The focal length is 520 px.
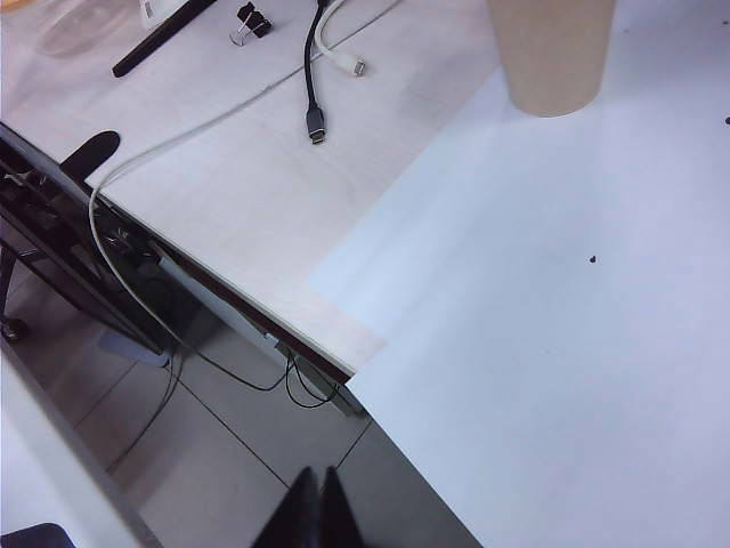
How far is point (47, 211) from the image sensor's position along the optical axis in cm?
113.3

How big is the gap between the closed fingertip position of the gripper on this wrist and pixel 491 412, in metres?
0.143

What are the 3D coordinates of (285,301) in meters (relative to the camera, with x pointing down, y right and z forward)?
(0.017, -0.048, 0.291)

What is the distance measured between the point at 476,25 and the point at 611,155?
6.37 inches

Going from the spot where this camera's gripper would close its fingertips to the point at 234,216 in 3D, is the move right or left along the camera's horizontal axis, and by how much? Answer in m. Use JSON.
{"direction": "left", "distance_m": 0.082}

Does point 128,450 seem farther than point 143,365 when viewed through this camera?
No

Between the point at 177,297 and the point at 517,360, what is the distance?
129.7 cm

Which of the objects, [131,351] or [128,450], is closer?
[128,450]

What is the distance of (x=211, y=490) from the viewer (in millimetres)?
1069

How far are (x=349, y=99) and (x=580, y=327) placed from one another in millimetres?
233

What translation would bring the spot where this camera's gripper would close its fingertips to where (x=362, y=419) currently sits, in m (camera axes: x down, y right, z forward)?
(0.259, -0.010, 0.948)

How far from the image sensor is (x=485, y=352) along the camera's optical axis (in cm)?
23.9

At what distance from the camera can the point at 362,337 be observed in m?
0.263

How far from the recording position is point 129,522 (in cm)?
26.0

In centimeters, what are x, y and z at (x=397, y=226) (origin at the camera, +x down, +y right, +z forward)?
(-2.6, 1.5, 29.6)

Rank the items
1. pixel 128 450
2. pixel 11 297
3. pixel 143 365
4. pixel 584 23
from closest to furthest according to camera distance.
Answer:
pixel 584 23, pixel 128 450, pixel 143 365, pixel 11 297

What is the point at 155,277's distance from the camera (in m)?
1.386

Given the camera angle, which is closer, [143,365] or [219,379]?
[219,379]

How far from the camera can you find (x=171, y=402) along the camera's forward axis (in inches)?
47.93

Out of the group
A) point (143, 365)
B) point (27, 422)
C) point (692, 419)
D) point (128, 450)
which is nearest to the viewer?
point (692, 419)

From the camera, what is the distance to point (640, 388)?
0.691ft

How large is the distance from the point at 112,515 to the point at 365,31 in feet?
1.223

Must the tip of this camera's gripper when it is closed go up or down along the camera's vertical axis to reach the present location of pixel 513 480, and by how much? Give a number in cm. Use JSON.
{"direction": "down", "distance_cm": 4.5}

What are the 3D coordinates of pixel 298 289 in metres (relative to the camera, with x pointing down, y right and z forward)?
(0.010, -0.041, 0.293)

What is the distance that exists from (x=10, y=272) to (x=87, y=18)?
1287mm

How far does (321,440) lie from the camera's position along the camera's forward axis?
1.051m

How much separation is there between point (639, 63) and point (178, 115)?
34.2cm
